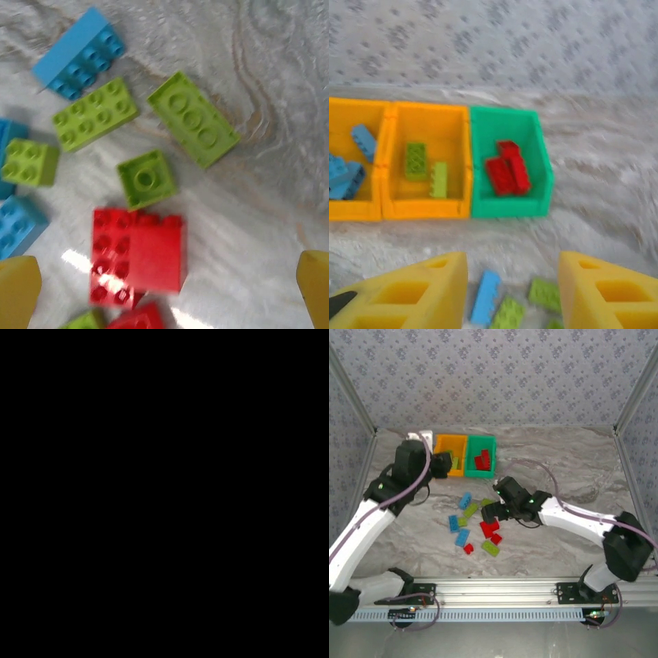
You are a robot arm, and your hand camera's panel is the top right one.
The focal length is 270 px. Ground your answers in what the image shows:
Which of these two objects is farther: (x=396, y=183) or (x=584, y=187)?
(x=584, y=187)

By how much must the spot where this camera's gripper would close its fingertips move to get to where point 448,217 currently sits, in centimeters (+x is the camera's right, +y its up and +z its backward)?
(-7.1, -4.2, -30.2)

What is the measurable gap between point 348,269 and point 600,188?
0.43 meters

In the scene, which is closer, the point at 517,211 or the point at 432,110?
the point at 517,211

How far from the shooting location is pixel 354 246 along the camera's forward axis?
382mm

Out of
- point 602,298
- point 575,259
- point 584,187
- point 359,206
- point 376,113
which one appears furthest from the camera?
point 584,187

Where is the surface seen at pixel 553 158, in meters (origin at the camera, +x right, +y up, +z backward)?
(0.118, 0.011, -0.525)

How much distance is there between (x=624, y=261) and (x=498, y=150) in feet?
0.94

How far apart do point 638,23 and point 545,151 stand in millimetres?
366

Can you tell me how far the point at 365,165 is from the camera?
1.470 feet

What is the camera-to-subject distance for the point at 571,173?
1.682 ft

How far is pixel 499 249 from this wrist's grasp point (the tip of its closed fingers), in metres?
0.33

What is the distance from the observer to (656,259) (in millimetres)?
440

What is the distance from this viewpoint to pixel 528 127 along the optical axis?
1.581 ft

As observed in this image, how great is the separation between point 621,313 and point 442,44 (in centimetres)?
54.7

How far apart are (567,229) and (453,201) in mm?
198

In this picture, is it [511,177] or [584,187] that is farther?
[584,187]

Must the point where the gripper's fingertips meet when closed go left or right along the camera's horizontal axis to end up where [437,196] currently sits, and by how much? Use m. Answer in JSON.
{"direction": "left", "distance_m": 0.089}

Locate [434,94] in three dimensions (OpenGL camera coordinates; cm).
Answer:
(-12.2, 14.7, -57.0)

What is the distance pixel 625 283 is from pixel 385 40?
1.812 feet

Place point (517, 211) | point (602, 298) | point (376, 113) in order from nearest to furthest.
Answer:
point (602, 298) → point (517, 211) → point (376, 113)

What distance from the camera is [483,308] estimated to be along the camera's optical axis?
0.33 metres

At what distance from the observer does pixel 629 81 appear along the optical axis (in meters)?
0.67

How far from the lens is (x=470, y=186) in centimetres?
38.5

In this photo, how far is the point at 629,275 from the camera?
6.9 centimetres

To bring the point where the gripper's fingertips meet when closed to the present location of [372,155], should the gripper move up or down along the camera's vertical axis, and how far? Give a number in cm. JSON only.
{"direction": "up", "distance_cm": 5.0}

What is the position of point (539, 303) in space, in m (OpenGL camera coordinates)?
(0.065, -0.196, -0.372)
